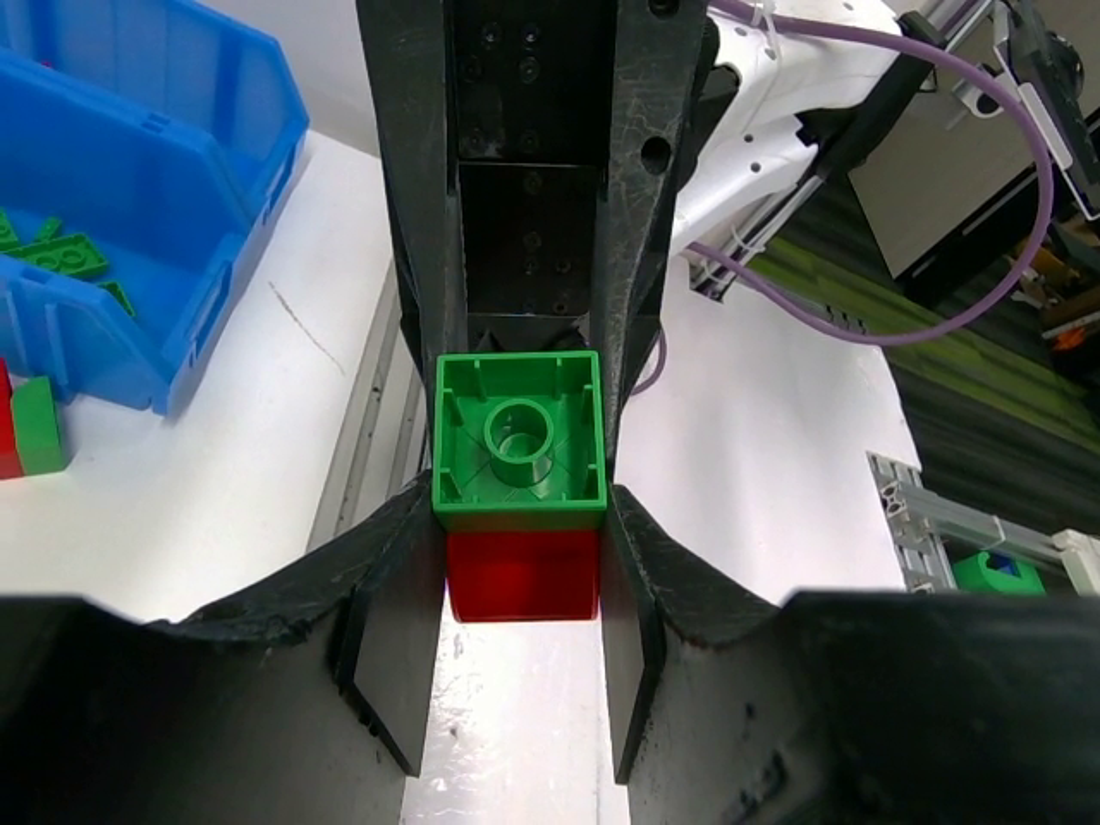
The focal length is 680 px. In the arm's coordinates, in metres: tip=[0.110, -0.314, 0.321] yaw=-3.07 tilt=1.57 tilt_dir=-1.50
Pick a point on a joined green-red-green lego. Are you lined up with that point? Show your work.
Joined green-red-green lego: pixel (518, 459)
Spot straight below the gripper: (299, 771)
Error right in the image ≈ -0.007 m, ignoring height (the point only appears right of the landing spot because of the viewpoint)
Error up in the image ≈ -0.004 m
Image right, in the arm's axes = (cos(yaw), sin(yaw)) = (cos(-3.07), sin(-3.07)) = (-0.997, -0.072)
Image up, in the arm's axes = (-sin(yaw), cos(yaw)) = (0.072, -0.997)
Move = error right × image right + error up × image up = -0.007 × (-0.997, -0.072) + (-0.004) × (0.072, -0.997) = (0.007, 0.004) m
Target = tip + move = (0.110, -0.314) + (0.007, 0.004) = (0.117, -0.310) m
Distance to move = √(0.007² + 0.004²) = 0.008 m
Lined up (within 0.02 m)? 0.008 < 0.02, so yes
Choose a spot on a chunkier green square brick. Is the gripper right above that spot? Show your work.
Chunkier green square brick: pixel (40, 446)
Spot straight below the gripper: (299, 771)
Error right in the image ≈ -0.180 m
Error up in the image ≈ 0.138 m
Image right, in the arm's axes = (cos(yaw), sin(yaw)) = (cos(-3.07), sin(-3.07)) = (-0.997, -0.072)
Image up, in the arm's axes = (-sin(yaw), cos(yaw)) = (0.072, -0.997)
Move = error right × image right + error up × image up = -0.180 × (-0.997, -0.072) + 0.138 × (0.072, -0.997) = (0.189, -0.125) m
Target = tip + move = (0.110, -0.314) + (0.189, -0.125) = (0.299, -0.439) m
Distance to move = √(0.189² + (-0.125)²) = 0.227 m
Lined up (within 0.02 m)? 0.227 ≥ 0.02, so no
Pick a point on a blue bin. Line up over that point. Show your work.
Blue bin: pixel (155, 121)
Spot straight below the gripper: (299, 771)
Error right in the image ≈ -0.192 m
Error up in the image ≈ 0.335 m
Image right, in the arm's axes = (cos(yaw), sin(yaw)) = (cos(-3.07), sin(-3.07)) = (-0.997, -0.072)
Image up, in the arm's axes = (-sin(yaw), cos(yaw)) = (0.072, -0.997)
Move = error right × image right + error up × image up = -0.192 × (-0.997, -0.072) + 0.335 × (0.072, -0.997) = (0.216, -0.320) m
Target = tip + move = (0.110, -0.314) + (0.216, -0.320) = (0.326, -0.634) m
Distance to move = √(0.216² + (-0.320)²) = 0.386 m
Lined up already (within 0.02 m)? 0.386 ≥ 0.02, so no
